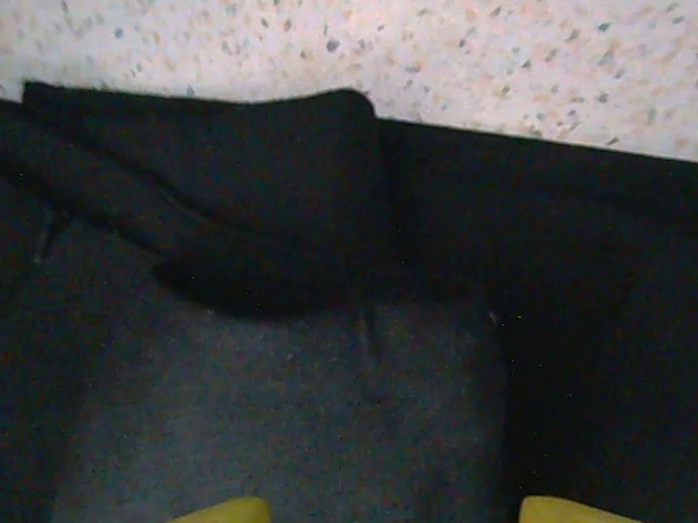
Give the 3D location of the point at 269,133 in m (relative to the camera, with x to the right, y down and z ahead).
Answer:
(-0.018, -0.029, 0.142)

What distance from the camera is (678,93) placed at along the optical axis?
12.8cm

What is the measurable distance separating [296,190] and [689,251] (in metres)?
0.082

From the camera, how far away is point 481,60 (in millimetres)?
147

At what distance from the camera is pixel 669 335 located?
4.43 inches

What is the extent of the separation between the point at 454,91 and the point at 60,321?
0.381 ft

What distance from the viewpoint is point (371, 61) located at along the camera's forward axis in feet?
0.522

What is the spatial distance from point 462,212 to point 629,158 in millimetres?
37

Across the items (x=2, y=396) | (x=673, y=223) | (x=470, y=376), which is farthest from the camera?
(x=2, y=396)

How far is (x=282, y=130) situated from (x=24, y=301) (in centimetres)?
8.8

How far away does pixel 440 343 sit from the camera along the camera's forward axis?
0.336 ft

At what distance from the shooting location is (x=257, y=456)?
109 mm

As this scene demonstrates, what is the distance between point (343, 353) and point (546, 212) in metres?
0.056

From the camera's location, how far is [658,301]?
0.115 m

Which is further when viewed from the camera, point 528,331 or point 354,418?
point 528,331

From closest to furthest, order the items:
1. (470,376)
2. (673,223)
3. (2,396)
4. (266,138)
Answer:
(470,376)
(673,223)
(266,138)
(2,396)

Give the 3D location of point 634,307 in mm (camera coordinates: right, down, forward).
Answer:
(56, 9, 117)

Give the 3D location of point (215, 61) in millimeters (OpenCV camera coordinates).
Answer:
(-38, -56, 180)

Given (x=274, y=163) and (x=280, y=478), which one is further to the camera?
(x=274, y=163)

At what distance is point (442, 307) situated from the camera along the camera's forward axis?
0.103 m

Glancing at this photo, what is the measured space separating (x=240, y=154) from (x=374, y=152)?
3.2 cm

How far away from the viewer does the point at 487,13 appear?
0.483 feet

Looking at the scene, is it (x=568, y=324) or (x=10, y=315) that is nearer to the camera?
(x=568, y=324)
